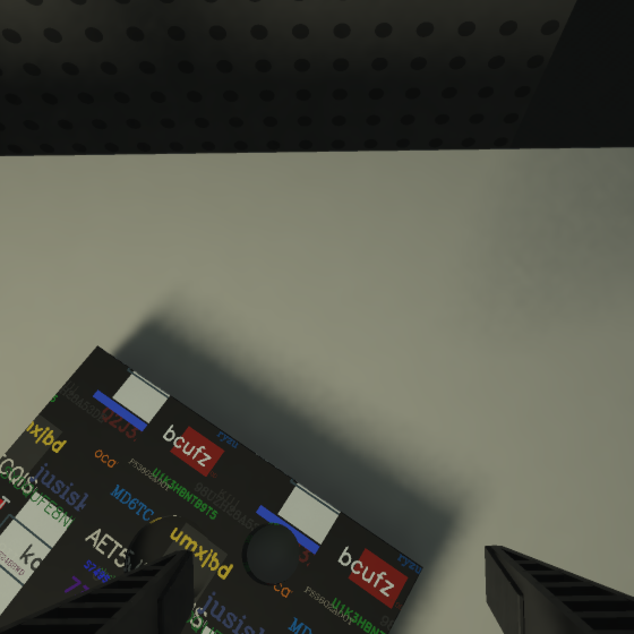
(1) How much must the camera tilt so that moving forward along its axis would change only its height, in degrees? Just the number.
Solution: 23
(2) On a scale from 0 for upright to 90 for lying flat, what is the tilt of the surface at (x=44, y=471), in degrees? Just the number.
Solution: 90
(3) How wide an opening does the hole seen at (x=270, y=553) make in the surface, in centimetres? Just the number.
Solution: 2.5
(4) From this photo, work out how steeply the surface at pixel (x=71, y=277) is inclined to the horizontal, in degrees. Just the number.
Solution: 0
